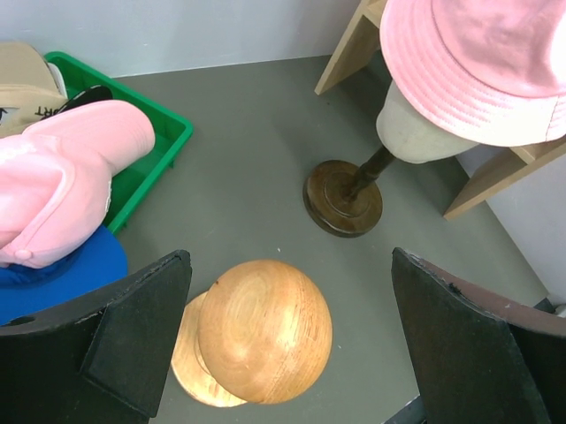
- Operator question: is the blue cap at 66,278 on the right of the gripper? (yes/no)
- No.
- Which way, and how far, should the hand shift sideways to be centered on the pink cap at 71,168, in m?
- 0.227 metres left.
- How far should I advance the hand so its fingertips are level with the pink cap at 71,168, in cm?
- 18.0 centimetres.
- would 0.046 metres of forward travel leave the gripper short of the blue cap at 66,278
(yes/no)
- Yes.
